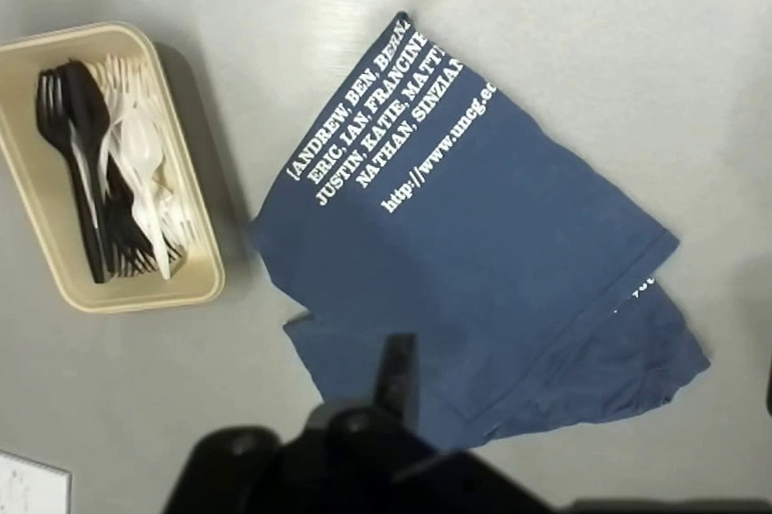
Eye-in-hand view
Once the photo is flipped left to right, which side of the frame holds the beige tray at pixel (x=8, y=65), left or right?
Right
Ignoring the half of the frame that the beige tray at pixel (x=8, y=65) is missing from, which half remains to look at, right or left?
Left
